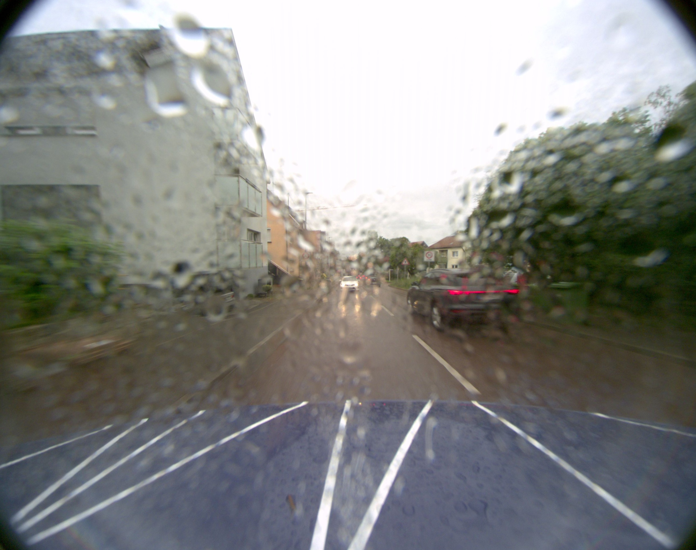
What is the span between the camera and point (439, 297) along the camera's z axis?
20.3 feet

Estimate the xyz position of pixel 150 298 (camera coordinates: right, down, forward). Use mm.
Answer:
(-6145, 650, 7540)

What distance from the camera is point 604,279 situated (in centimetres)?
1023

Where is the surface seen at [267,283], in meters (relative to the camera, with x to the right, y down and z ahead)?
(-5.02, 0.37, 14.93)

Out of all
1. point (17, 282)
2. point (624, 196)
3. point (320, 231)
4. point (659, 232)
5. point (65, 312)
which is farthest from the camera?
point (320, 231)

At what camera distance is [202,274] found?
9704 mm

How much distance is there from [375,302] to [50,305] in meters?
12.1

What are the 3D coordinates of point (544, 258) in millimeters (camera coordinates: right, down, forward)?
(8053, -805, 10068)

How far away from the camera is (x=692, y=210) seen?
15.6 ft

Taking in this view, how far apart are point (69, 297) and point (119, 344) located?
103 centimetres

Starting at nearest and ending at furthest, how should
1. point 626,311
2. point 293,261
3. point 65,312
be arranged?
point 65,312
point 626,311
point 293,261

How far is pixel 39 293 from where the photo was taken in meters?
3.40

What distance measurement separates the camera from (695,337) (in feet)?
21.6

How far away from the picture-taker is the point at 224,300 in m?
11.3

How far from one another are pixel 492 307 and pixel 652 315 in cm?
809

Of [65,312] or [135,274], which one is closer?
[65,312]

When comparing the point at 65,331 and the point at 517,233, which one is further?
the point at 517,233

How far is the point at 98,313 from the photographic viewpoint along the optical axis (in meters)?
4.20

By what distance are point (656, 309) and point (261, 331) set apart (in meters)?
12.7

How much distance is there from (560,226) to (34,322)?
36.8 ft

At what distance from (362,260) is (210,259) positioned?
5581cm

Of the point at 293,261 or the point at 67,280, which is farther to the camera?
the point at 293,261

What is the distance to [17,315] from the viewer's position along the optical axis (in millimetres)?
3169
